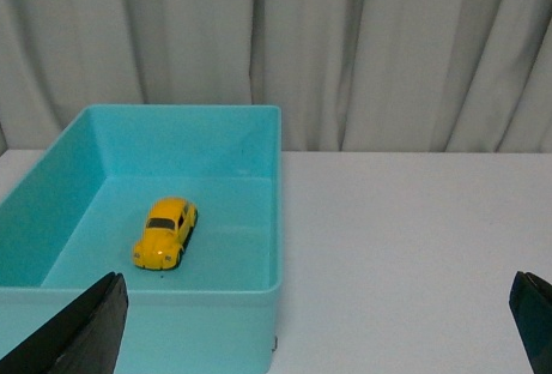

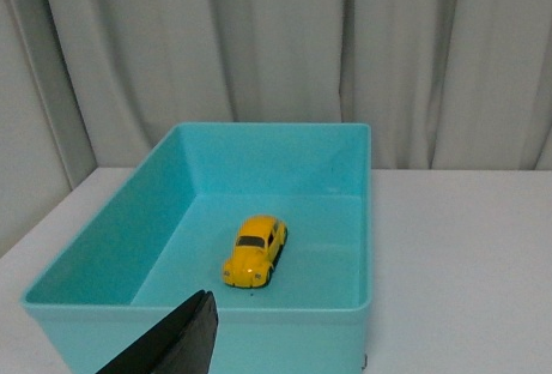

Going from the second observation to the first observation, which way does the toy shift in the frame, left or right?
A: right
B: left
B
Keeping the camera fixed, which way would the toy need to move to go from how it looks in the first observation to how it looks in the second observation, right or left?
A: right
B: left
A
